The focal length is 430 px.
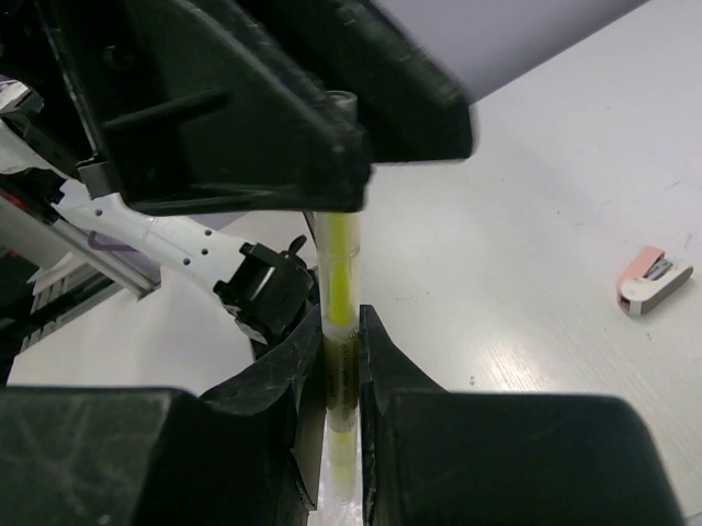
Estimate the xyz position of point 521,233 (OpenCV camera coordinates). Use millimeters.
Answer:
(185, -30, 495)

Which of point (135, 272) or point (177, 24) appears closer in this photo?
point (177, 24)

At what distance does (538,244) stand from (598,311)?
101mm

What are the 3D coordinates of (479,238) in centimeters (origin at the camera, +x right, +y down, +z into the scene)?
(14.3, -2.6, 51.5)

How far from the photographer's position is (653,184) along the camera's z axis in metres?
0.462

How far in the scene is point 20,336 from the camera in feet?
2.865

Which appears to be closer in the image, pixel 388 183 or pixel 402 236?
pixel 402 236

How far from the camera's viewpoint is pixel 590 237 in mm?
457

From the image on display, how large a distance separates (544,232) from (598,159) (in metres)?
0.122

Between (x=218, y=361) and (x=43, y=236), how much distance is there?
575 millimetres

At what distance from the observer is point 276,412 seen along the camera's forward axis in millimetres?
65

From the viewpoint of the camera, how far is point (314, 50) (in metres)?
0.103

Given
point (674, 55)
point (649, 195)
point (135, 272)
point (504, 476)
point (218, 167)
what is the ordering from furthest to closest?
point (135, 272) > point (674, 55) > point (649, 195) > point (218, 167) > point (504, 476)

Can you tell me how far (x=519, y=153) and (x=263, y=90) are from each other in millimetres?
555

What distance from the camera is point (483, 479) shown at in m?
0.030

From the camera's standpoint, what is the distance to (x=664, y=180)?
0.460 metres

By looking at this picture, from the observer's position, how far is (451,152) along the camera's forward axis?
0.284 feet

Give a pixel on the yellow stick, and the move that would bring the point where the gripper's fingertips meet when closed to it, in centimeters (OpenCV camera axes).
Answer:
(338,269), offset (0.1, -1.7, -4.7)
